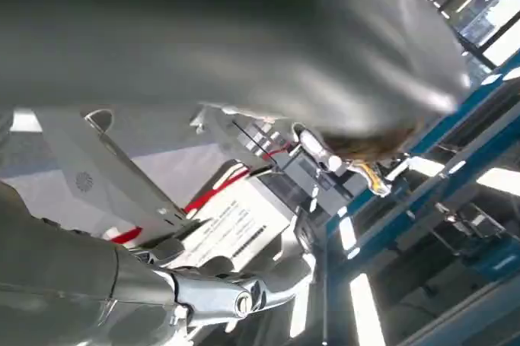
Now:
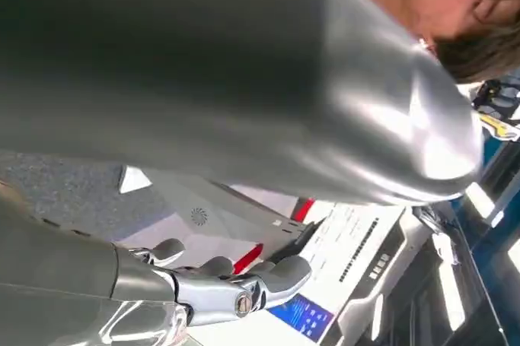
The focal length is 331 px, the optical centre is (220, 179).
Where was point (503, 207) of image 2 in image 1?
[361, 245]
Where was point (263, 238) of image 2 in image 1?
[144, 223]
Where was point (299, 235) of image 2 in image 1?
[179, 229]
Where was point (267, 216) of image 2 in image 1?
[157, 202]
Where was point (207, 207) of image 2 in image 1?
[95, 175]
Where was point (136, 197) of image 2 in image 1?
[22, 139]
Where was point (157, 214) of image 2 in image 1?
[43, 164]
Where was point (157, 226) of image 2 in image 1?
[40, 177]
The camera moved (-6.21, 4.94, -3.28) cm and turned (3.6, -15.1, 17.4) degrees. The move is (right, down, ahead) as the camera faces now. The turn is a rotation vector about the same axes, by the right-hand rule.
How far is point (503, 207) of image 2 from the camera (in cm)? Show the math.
In image 1: (361, 245)
Lens distortion: small
Corrected for the turn = (361, 245) rotated by (-3.6, 15.1, -17.4) degrees = (502, 211)
Parallax in y = 211 - 207 = 4 px, too small to triangulate
Estimated depth ≈ 343.1 cm
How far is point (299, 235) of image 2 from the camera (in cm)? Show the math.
In image 1: (179, 229)
Lens distortion: small
Corrected for the turn = (179, 229) rotated by (-3.6, 15.1, -17.4) degrees = (286, 248)
Parallax in x = 286 - 299 = -13 px
Pixels from centre = 286 - 220 = 66 px
Depth = (focal length · move right - pixels from centre · move ahead) / parallax = (331 · (-6.21) - 66 · (-3.28)) / (-13) = (-2055.51 - (-216.48)) / (-13) = -1839.03 / (-13) = 141.5 cm
